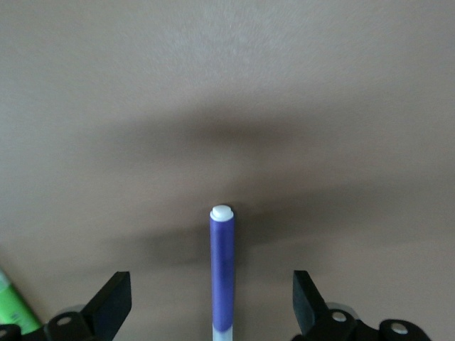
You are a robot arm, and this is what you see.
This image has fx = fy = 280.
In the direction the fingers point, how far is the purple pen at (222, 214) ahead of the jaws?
6 millimeters.
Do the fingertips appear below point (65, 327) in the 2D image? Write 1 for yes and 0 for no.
0.
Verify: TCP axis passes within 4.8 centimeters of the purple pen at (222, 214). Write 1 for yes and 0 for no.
1
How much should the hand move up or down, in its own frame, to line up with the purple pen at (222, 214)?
37 millimeters up.
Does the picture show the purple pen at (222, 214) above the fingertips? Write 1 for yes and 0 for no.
1.
